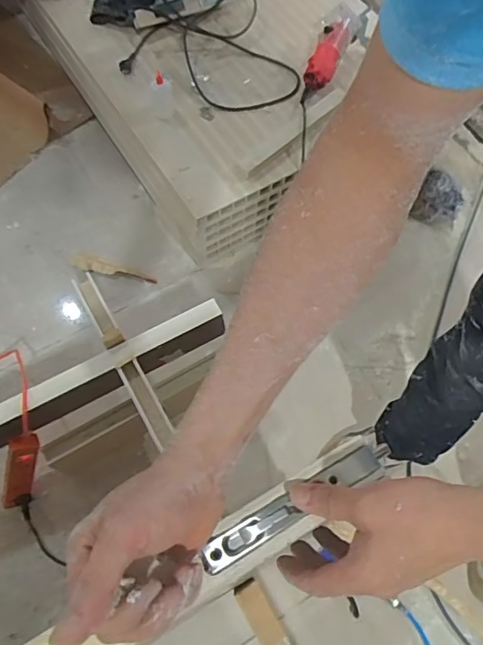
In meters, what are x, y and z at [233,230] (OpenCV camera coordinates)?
(-0.022, -0.246, 1.330)

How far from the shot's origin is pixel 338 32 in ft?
4.52

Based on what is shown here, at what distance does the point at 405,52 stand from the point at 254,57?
1400 mm

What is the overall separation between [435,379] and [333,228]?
23.26 inches

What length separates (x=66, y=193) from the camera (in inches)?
61.70

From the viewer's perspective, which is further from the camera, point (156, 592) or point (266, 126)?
point (266, 126)

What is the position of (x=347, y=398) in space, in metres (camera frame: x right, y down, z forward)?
(0.271, 0.194, 1.276)

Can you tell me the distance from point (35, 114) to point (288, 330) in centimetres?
180.8

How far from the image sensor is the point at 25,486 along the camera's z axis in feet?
3.62

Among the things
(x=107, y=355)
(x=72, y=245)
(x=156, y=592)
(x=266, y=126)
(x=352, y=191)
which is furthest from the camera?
(x=72, y=245)

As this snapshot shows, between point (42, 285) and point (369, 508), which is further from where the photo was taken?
point (42, 285)

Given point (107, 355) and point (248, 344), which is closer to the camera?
point (248, 344)

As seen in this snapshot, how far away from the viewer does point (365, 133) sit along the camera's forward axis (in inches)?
12.31

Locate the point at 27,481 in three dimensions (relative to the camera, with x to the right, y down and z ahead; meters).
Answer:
(-0.470, 0.350, 1.097)

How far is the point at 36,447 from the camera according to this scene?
1.02 meters

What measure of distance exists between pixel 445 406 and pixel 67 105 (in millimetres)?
1579

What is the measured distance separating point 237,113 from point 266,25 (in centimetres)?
37.3

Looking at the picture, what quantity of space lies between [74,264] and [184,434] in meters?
1.19

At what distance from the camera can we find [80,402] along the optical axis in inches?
41.27

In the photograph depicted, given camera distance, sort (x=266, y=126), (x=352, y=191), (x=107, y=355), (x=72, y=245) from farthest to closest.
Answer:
(x=72, y=245) > (x=266, y=126) > (x=107, y=355) > (x=352, y=191)

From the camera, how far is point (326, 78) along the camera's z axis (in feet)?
4.55

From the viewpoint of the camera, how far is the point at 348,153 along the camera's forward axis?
323 millimetres

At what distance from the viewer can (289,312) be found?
1.119 ft
